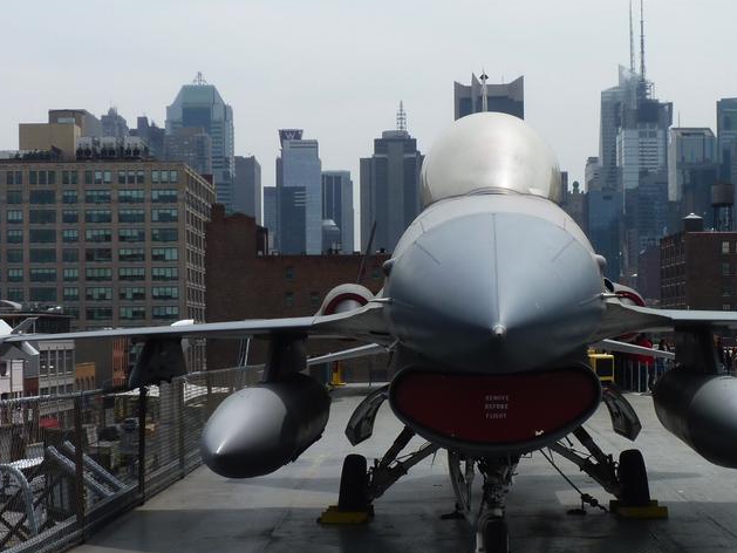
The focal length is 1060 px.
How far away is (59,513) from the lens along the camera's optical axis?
10.9 metres

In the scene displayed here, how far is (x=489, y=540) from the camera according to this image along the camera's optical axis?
27.3 ft

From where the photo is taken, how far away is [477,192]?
8.48m

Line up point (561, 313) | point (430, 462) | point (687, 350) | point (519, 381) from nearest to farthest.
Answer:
point (561, 313), point (519, 381), point (687, 350), point (430, 462)

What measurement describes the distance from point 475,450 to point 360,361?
209ft

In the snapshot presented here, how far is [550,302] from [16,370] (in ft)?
193

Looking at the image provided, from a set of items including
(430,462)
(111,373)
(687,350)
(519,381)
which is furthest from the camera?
(111,373)

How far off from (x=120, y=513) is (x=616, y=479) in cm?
563

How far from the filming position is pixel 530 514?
1158cm

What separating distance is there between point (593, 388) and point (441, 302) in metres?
1.85

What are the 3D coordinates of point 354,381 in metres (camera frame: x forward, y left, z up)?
(67.08, 0.83, -6.64)

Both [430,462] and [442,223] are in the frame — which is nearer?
[442,223]

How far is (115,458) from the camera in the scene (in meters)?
13.1

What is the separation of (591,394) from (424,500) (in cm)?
645

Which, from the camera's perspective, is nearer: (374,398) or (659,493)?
(374,398)

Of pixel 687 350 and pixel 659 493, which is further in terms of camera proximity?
pixel 659 493

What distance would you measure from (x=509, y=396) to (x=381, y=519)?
5.34m

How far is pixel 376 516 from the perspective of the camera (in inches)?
470

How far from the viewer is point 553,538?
399 inches

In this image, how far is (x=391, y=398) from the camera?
6966 millimetres

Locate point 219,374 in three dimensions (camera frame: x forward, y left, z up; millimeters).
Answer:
(17843, 2426, -1631)

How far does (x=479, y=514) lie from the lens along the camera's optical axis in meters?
9.75

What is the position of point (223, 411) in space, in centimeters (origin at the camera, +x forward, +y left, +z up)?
(886, 118, -112)
